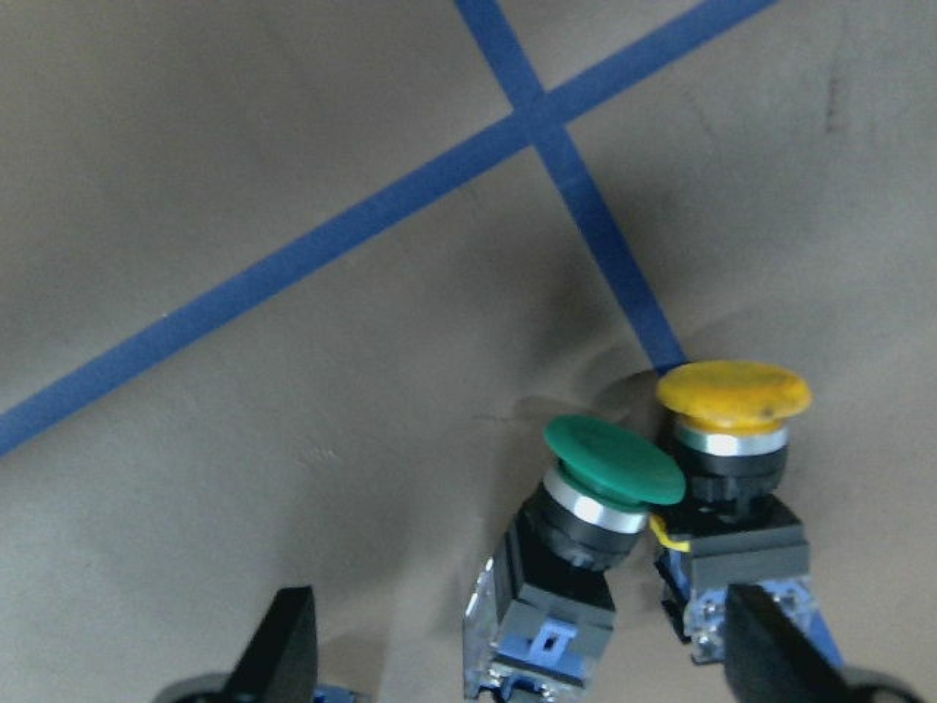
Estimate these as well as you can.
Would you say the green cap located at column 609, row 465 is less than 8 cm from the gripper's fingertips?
yes
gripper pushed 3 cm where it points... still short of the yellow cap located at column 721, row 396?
no
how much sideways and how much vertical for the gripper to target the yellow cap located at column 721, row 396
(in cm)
5.0 cm to the right, 4.6 cm up
